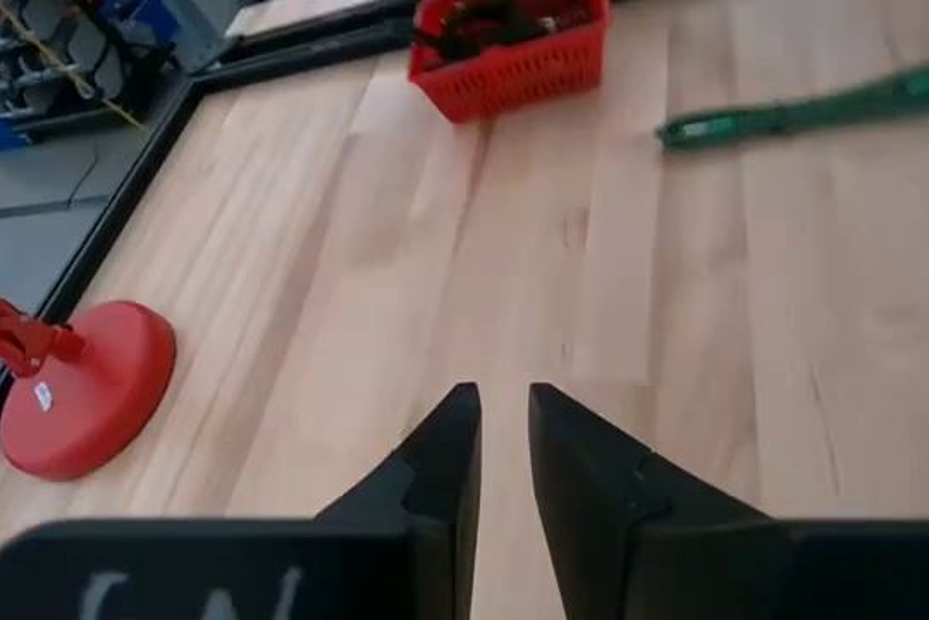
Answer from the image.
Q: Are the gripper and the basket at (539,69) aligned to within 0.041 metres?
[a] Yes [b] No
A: [b] No
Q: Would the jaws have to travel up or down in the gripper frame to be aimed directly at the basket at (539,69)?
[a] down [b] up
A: [b] up
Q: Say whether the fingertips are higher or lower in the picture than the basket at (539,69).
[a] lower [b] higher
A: [a] lower
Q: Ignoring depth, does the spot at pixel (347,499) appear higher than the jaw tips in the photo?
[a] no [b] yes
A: [a] no
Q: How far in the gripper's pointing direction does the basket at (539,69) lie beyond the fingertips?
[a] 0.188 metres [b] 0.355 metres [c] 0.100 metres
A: [b] 0.355 metres
